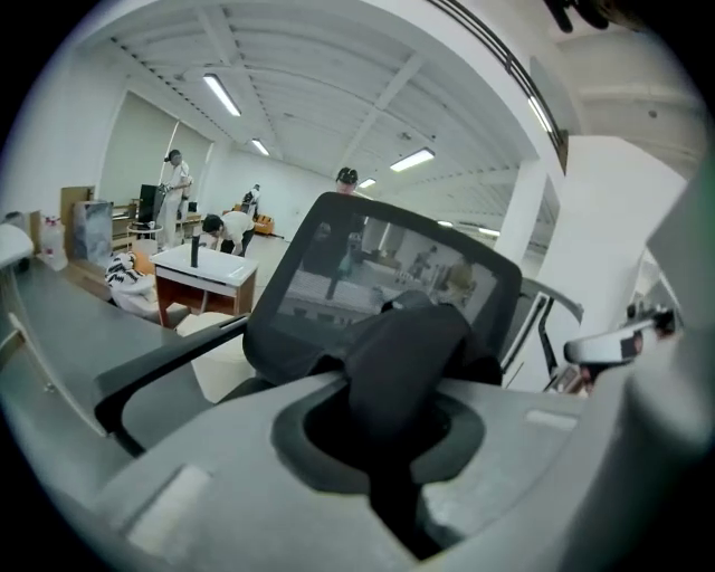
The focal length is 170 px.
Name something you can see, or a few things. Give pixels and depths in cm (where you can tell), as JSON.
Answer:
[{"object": "black bag", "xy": [404, 359]}, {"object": "chair", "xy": [325, 280], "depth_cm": 32.8}]

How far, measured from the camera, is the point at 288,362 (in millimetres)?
303

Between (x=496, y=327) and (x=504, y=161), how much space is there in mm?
2769

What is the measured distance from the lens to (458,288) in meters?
0.296

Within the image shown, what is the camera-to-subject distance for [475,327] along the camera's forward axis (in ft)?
0.900

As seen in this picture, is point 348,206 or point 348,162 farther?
point 348,162

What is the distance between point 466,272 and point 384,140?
3.278 metres

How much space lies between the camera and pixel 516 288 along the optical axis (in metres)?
0.275

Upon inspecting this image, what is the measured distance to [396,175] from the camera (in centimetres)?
386.7

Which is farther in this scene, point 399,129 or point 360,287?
point 399,129

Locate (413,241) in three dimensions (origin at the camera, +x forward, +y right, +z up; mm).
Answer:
(328, 99, 84)

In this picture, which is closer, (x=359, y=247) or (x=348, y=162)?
(x=359, y=247)

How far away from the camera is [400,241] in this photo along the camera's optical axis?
0.331 meters

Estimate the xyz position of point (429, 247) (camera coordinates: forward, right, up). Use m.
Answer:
(0.321, 0.129, 0.072)

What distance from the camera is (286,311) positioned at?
32.1cm

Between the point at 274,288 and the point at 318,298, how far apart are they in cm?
10.4

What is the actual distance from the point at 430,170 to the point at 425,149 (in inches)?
49.60

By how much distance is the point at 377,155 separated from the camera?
3108 millimetres
